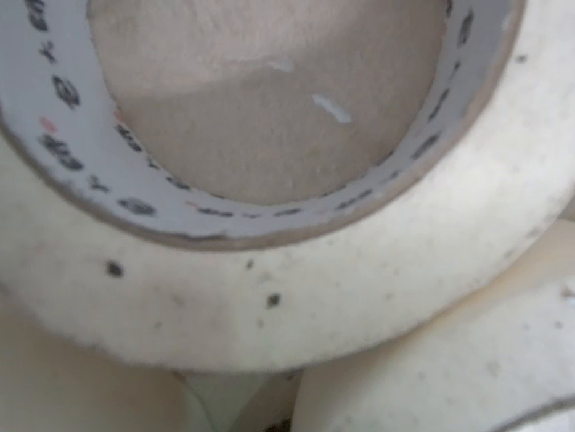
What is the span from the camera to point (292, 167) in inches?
3.54

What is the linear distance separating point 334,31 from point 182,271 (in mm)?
55

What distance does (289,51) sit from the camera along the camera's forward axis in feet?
0.28

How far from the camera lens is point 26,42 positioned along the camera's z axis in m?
0.07

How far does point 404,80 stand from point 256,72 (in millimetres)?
31

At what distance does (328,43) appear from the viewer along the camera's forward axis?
0.281ft

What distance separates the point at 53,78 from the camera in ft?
0.25

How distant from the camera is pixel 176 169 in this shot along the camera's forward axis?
0.09 m

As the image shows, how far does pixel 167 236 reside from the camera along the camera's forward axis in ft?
0.20

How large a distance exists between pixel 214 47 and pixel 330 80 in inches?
0.97

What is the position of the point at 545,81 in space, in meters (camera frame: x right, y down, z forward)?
(0.034, -0.017, 0.050)

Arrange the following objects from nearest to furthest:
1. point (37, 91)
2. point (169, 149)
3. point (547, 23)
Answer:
point (547, 23)
point (37, 91)
point (169, 149)

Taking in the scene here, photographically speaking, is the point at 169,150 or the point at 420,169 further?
the point at 169,150

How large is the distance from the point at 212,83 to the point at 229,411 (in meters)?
0.07

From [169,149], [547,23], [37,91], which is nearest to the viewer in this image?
[547,23]

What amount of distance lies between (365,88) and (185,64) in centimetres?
3.8

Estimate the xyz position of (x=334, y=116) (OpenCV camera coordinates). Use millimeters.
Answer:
(10, -20, 87)

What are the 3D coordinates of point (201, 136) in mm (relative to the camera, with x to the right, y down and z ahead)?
(-18, -16, 91)

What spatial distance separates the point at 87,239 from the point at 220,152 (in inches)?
1.42

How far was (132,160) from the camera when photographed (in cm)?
8.5

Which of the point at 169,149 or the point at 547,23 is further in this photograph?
the point at 169,149

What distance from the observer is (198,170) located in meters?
0.09

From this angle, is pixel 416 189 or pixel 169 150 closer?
pixel 416 189
